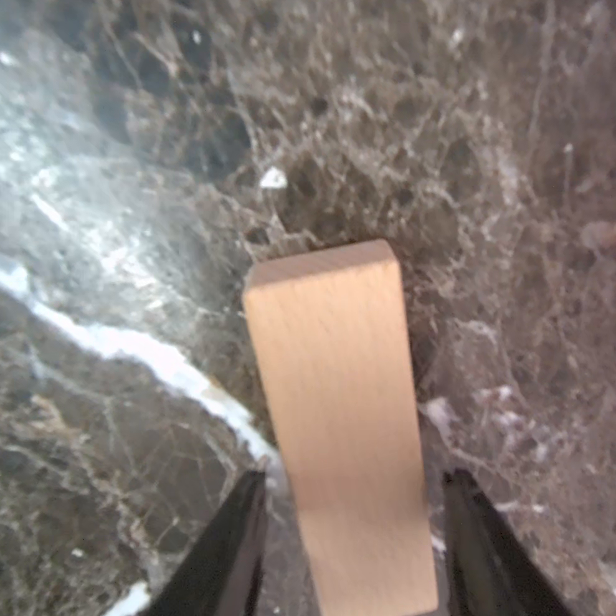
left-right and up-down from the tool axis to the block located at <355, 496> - 0.0 centimetres left and 1.0 centimetres up
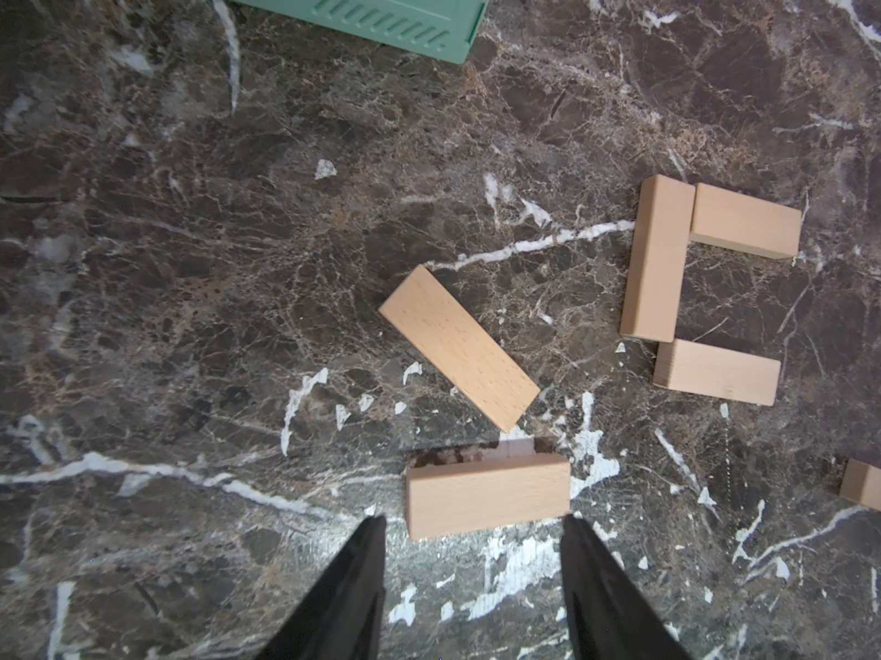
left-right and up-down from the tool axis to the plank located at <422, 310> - 2.6 centimetres left and 1.4 centimetres up
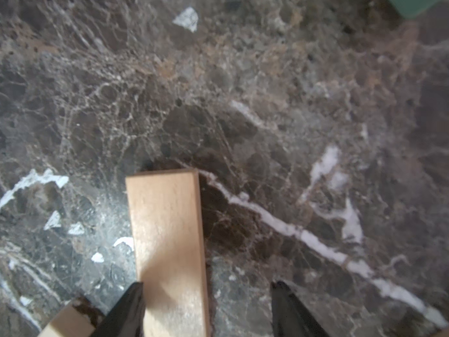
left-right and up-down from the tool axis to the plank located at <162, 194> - 1.9 centimetres left and 4.0 centimetres up
